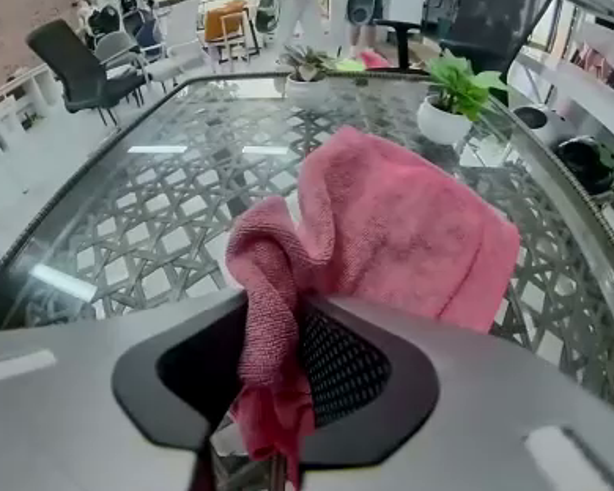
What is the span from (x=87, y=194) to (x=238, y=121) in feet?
0.726

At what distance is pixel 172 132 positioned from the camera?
0.899ft

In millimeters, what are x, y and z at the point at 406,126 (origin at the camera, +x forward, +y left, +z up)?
(284, -141, 153)

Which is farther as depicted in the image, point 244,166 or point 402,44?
point 402,44

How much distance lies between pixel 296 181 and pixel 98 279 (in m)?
0.202

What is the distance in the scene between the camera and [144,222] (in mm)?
194

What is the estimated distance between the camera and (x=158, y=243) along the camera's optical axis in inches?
7.23

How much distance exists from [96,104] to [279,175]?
161.4 centimetres

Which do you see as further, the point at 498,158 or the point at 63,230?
the point at 498,158

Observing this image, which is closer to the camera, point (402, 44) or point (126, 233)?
point (126, 233)

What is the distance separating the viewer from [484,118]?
11.71 inches

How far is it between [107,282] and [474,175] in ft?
1.203

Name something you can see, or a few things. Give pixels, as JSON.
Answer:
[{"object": "glass table", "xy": [129, 206]}, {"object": "pink cloth", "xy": [408, 224]}]

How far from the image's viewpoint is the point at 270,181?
0.228 metres

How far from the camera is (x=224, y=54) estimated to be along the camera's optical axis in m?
2.521

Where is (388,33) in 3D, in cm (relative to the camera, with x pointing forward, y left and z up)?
(261.2, -137.1, 310.6)

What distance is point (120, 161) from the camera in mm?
237

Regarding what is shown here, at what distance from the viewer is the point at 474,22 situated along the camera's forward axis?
624mm
